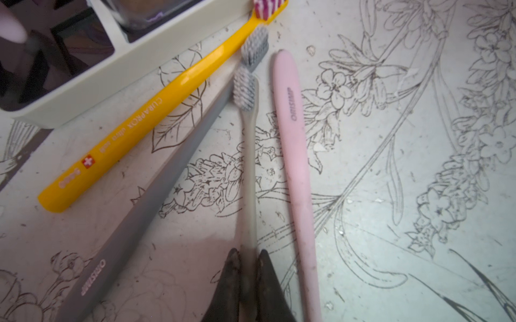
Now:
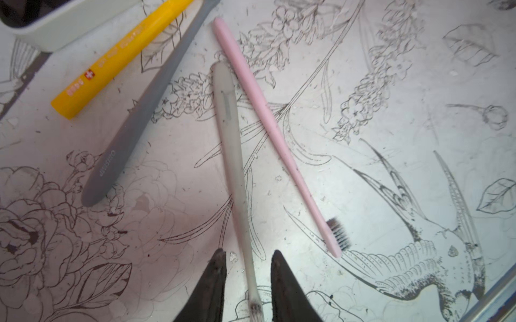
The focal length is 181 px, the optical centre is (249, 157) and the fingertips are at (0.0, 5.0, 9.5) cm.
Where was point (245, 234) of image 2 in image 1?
out of view
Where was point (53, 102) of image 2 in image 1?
[41, 196]
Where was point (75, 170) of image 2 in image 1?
[59, 278]
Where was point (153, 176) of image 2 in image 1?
[155, 293]
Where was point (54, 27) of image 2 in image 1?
[54, 106]
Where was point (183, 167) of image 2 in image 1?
[196, 281]
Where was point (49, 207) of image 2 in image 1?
out of view
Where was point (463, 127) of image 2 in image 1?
out of view
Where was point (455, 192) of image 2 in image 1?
out of view
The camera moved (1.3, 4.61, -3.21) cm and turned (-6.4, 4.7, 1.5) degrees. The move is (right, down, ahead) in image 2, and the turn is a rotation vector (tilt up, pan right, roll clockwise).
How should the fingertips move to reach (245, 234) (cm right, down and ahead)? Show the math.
In image 1: out of view, so can't triangulate
Estimated depth ≈ 13.5 cm
Right of the camera ≈ -0.3 cm
Down from the camera ≈ 5.4 cm
Offset = (right, down, depth) - fingertips = (-0.3, 5.4, 13.5) - (0.0, 5.0, 9.5) = (-0.3, 0.4, 4.0) cm
Between the fingers? no
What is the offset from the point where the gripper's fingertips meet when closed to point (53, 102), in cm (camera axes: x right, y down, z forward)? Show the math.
In image 1: (41, 196)
Lens distortion: small
With the camera's turn undone = (41, 196) rotated by (6.4, -4.7, -1.5) degrees = (9, 184)
Parallax in y = 184 - 102 = 82 px
Pixels from centre = 184 - 157 = 27 px
Depth = (focal length * move down - pixels from centre * move ahead) / parallax = (181 * 4.61 - 27 * (-3.21)) / 82 = (834.41 - (-86.67)) / 82 = 921.08 / 82 = 11.2 cm
Right of the camera ≈ -12.1 cm
Down from the camera ≈ -3.2 cm
Offset = (right, down, depth) - fingertips = (-12.1, -3.2, 11.2) - (0.0, 5.0, 9.5) = (-12.1, -8.2, 1.7) cm
Between the fingers? no
